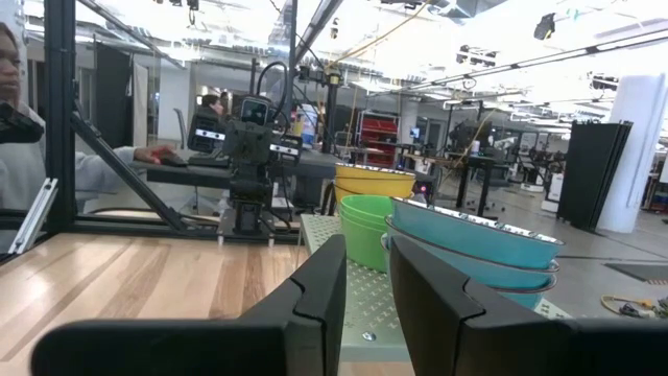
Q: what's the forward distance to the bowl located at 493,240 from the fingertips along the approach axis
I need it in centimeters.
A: 8.9 centimeters
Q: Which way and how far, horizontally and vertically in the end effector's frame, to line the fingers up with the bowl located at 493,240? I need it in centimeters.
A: 8.8 centimeters right, 4.6 centimeters down
